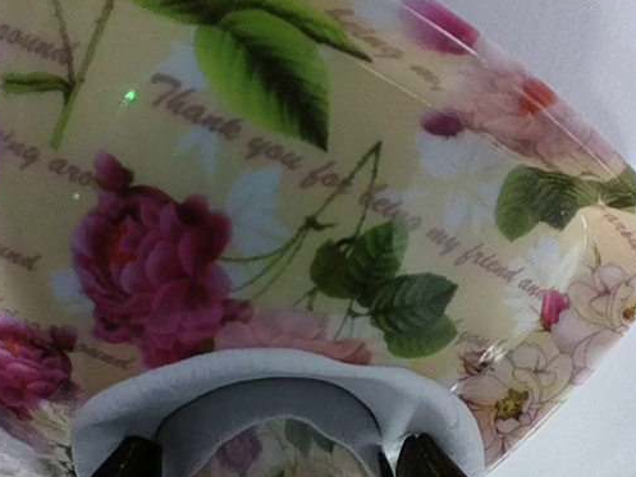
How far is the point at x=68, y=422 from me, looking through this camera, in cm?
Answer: Its depth is about 8.9 centimeters.
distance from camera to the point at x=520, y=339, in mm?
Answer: Roughly 88 millimeters.
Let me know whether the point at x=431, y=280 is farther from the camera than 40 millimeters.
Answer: yep
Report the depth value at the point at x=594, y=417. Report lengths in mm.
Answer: Roughly 126 millimeters from the viewpoint.
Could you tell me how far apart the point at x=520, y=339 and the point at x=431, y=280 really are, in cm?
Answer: My estimate is 2.9 centimeters.
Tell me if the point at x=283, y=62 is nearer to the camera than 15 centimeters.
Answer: yep
